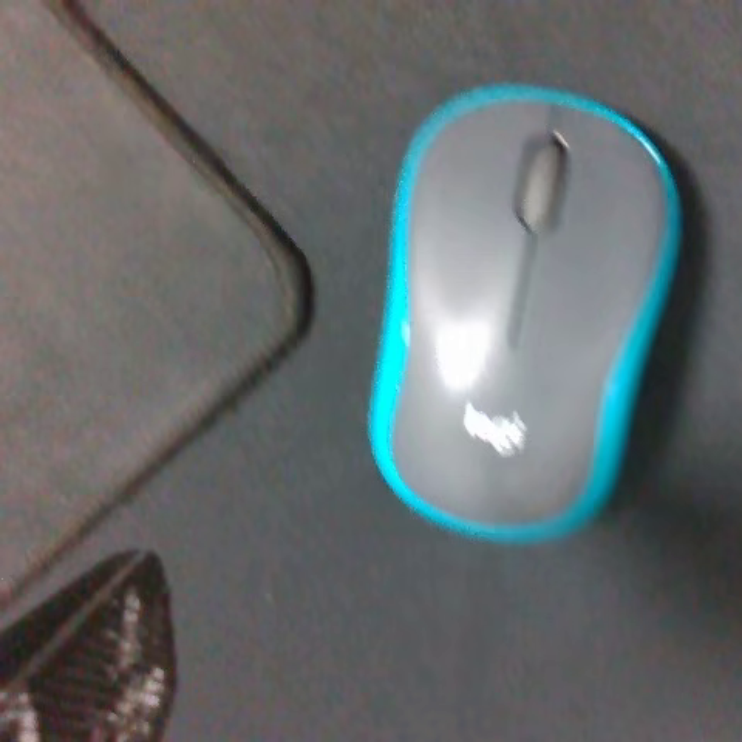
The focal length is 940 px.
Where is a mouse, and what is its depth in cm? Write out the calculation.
Location: (534, 248)
Endpoints: (474, 537), (563, 91)
Size in the image = √((563 − 474)² + (537 − 91)²) = 455 px
True size ≈ 9.9 cm
Depth = focal length × true size / size in the image = 940 × 9.9 / 455 = 20.5 cm
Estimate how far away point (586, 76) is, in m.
0.216
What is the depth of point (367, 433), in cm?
23.2
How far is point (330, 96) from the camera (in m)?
0.219
